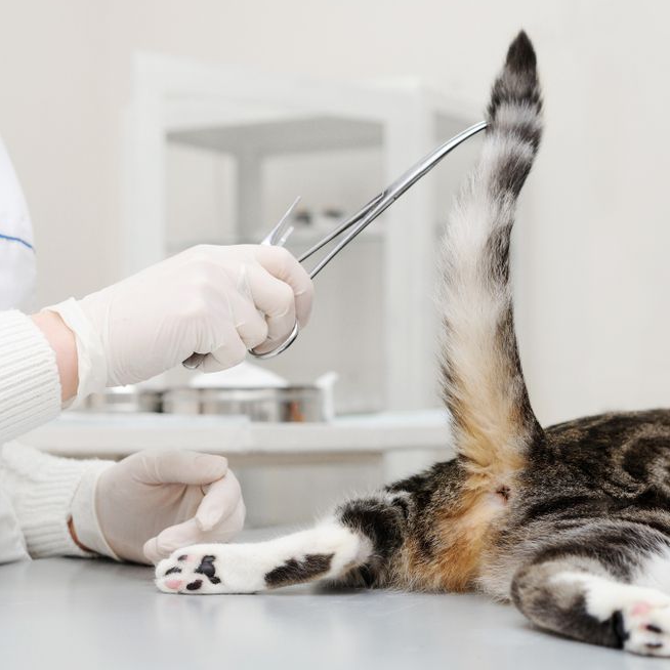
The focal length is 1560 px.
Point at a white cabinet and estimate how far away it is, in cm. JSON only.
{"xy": [333, 167], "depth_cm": 231.4}
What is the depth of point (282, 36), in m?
2.55
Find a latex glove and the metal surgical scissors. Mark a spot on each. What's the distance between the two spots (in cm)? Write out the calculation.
Latex glove: pixel (189, 312), depth ≈ 98.0 cm
Metal surgical scissors: pixel (350, 223), depth ≈ 104.1 cm
Offset in the image plane ≈ 11.9 cm
Depth offset = 104.1 − 98.0 = 6.1 cm
Distance = √(offset in the image plane² + depth offset²) = √(11.9² + 6.1²) = 13.4 cm
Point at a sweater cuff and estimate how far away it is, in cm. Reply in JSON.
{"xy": [3, 375], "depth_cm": 93.4}
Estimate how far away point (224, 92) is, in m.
2.02
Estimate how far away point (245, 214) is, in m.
2.38
